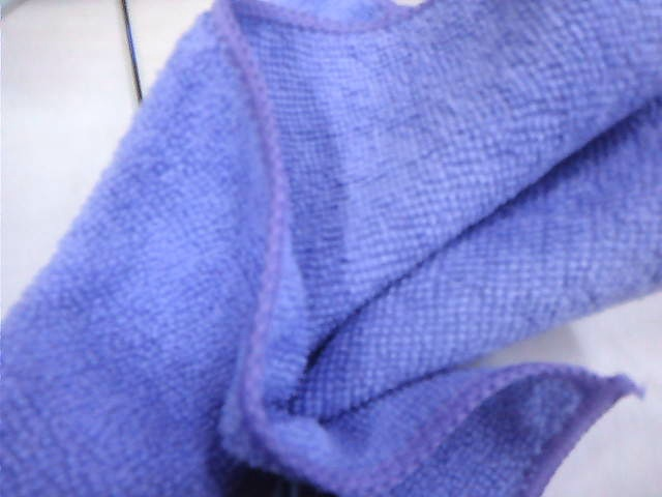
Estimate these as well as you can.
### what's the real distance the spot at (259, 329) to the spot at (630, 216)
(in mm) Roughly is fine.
77 mm

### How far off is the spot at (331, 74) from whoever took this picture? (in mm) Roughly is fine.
106 mm

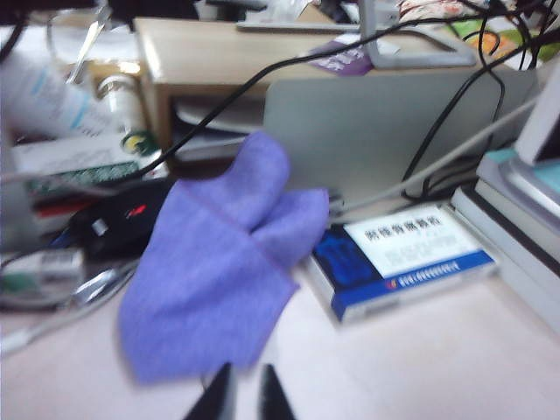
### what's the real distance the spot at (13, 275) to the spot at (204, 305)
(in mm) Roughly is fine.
153 mm

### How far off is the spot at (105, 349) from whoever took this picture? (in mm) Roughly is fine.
306 mm

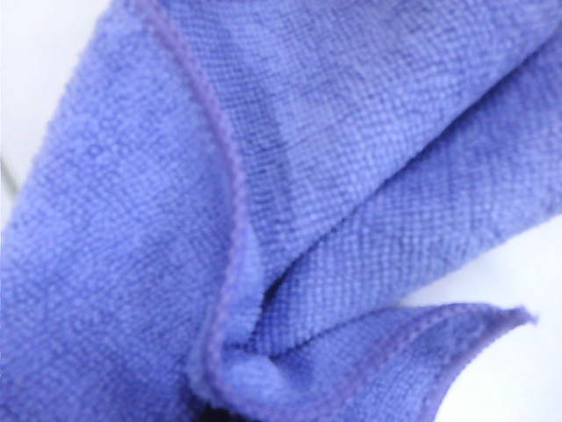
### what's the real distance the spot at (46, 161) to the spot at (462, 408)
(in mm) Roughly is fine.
128 mm

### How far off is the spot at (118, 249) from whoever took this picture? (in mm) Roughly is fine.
86 mm

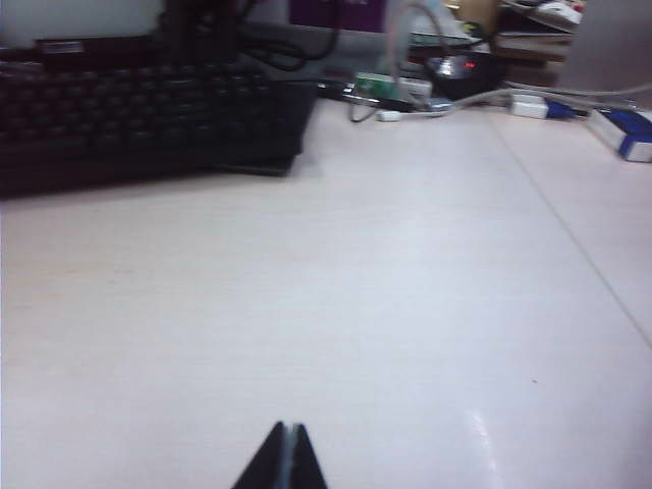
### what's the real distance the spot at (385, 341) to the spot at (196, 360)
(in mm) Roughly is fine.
107 mm

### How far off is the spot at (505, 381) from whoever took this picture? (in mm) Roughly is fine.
256 mm

